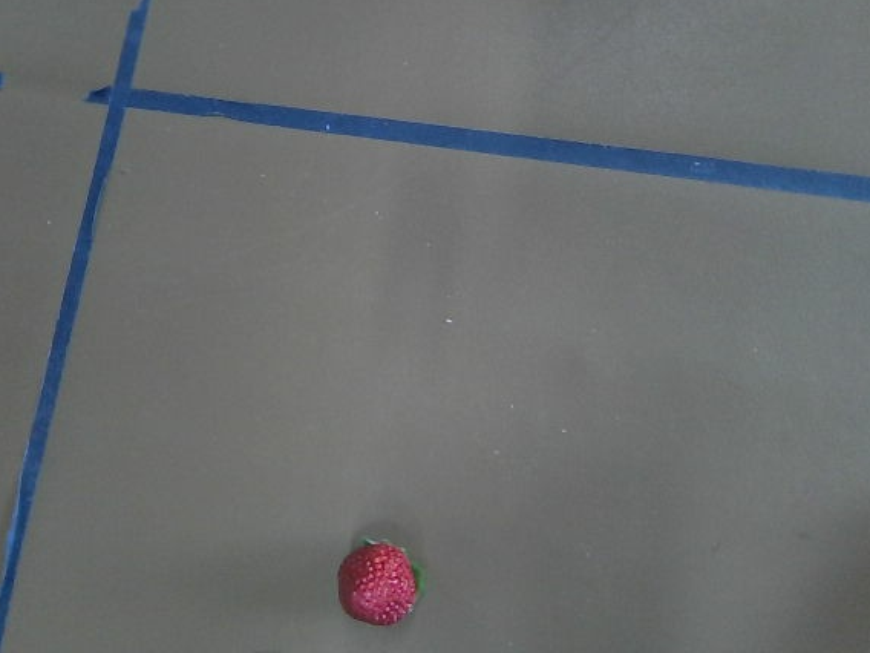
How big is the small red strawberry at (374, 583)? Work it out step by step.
True size ≈ 3.1 cm
Opposite edges: (339, 583), (417, 583)
Size in pixels = 417 − 339 = 78 px
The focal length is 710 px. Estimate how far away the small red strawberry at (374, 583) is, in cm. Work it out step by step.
Distance = focal length × true size ÷ size in pixels = 710 × 3.1 ÷ 78 = 28.2 cm
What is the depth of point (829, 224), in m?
0.283
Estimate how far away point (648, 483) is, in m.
0.286
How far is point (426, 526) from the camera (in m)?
0.302
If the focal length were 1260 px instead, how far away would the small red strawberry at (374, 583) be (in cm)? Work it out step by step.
Distance = focal length × true size ÷ size in pixels = 1260 × 3.1 ÷ 78 = 50.1 cm
